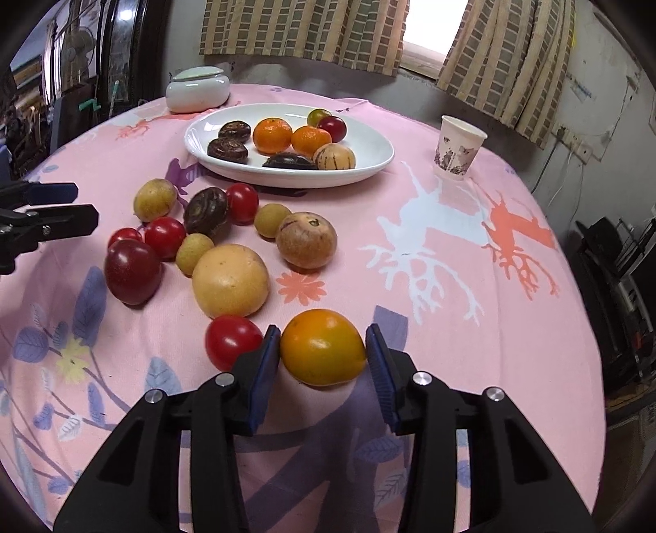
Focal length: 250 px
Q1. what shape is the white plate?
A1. oval

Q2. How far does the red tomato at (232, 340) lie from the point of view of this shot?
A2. Approximately 107 mm.

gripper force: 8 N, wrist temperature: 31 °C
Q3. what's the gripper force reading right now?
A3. 8 N

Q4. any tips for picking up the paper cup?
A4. grip it lightly so it doesn't crush

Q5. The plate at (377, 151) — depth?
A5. Approximately 292 mm.

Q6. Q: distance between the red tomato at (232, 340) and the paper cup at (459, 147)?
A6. Approximately 349 mm.

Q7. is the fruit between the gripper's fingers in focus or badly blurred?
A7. in focus

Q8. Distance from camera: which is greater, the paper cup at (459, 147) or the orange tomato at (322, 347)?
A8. The paper cup.

